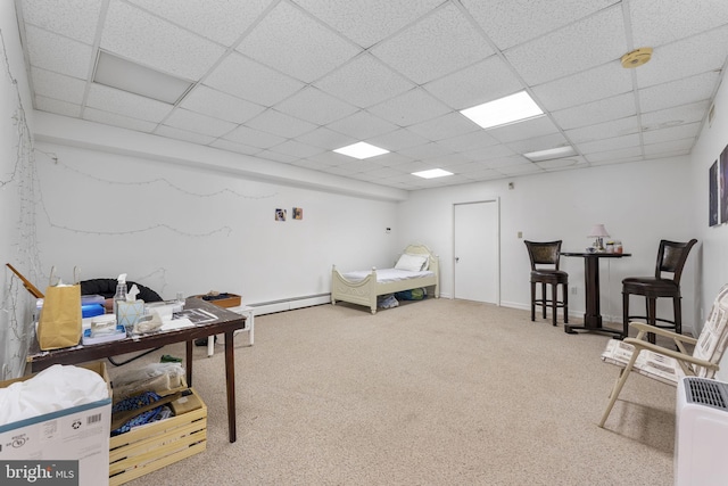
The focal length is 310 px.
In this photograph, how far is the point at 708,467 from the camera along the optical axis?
107 cm

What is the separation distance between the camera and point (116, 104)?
2844mm

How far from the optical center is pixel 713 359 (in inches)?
65.6

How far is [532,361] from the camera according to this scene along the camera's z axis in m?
3.06

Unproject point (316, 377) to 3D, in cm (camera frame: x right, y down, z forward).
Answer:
(-41, 117, 268)

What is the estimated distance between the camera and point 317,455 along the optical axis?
1.71 meters

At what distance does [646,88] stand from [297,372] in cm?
374

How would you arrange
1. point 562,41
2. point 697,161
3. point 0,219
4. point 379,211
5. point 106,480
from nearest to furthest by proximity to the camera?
1. point 106,480
2. point 0,219
3. point 562,41
4. point 697,161
5. point 379,211

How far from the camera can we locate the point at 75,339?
1327 millimetres

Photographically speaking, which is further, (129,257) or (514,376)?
(129,257)

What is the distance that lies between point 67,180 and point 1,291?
7.63 ft

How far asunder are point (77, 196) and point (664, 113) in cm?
602

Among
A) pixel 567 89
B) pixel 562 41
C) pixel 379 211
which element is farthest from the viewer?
pixel 379 211

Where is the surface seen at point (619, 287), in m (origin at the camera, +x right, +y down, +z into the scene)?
(3.79, 0.66, 4.56)

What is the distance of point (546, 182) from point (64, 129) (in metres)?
6.49

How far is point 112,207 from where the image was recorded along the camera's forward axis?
3.58 metres

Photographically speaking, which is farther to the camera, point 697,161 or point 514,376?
point 697,161

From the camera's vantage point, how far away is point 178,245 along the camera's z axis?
4.07 m

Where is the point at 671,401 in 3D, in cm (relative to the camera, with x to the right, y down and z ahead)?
(230, 118, 230)

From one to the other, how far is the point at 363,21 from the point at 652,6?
1.53 meters

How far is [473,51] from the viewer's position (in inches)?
79.7

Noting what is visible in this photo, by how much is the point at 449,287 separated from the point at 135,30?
6013mm
